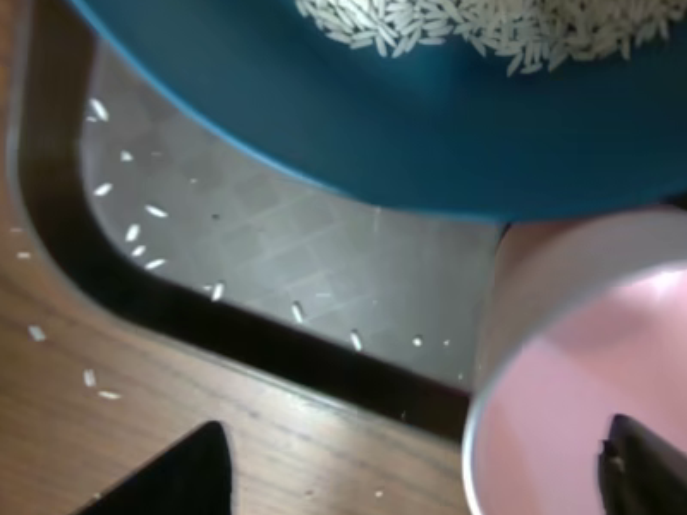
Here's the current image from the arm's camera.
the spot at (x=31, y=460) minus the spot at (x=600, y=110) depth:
11 centimetres.
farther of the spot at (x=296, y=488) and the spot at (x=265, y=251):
The spot at (x=296, y=488).
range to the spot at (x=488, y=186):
12 centimetres.
